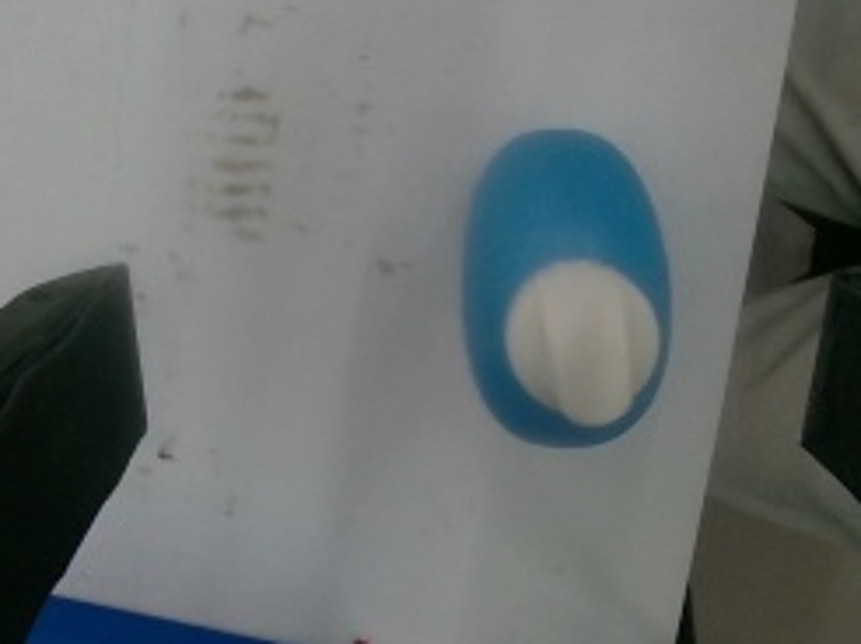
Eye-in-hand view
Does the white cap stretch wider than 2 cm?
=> Yes.
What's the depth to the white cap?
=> I'd say 16.2 cm.
